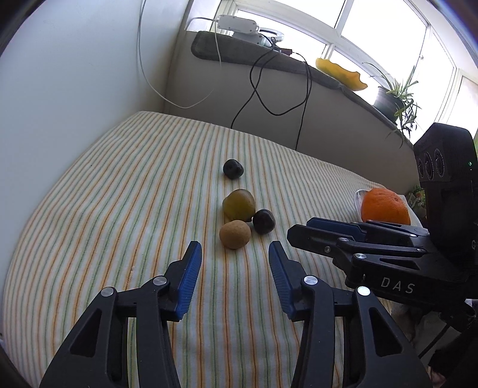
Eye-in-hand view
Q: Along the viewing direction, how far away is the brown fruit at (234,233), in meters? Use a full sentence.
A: Relative to the camera, the brown fruit at (234,233) sits at a depth of 0.148m.
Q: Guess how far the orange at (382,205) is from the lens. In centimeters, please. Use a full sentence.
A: The orange at (382,205) lies at roughly 16.4cm from the camera.
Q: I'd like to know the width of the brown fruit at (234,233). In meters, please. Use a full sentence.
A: Width-wise, the brown fruit at (234,233) comes in at 0.026m.
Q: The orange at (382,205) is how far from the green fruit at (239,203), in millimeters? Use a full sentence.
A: The green fruit at (239,203) and the orange at (382,205) sit about 167mm from each other.
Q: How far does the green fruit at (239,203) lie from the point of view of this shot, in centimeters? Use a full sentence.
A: From the viewpoint of this photo, the green fruit at (239,203) is 16.9cm away.
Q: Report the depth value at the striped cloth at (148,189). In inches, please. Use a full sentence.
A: Measured from the camera, the striped cloth at (148,189) is 6.8in away.
